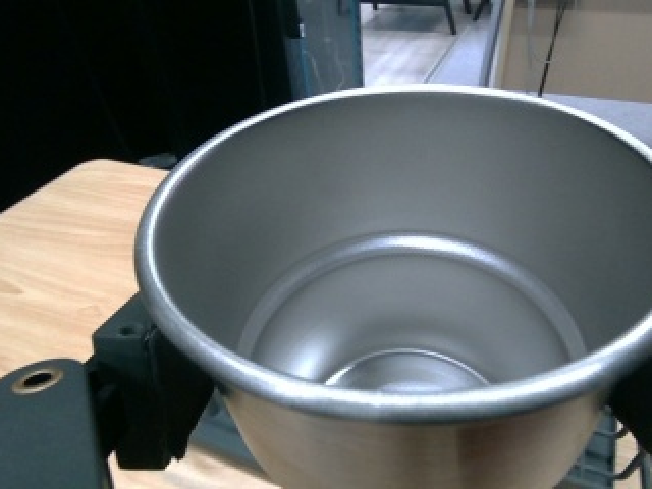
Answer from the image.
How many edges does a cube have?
A cube has 12 edges.
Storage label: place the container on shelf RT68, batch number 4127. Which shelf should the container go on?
It should go on shelf RT68.
Work out how much farther the point at column 219, row 96 lies from the camera than the point at column 100, row 196 does. Measure in cm.
94.2 centimeters
the depth at the cup near column 418, row 296? Measure in cm.
14.0 centimeters
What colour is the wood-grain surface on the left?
It is light brown.
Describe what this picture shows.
An open, empty round metal container is seen up close between dark gripper parts, with a wood-grain surface beside it and a room in the background.
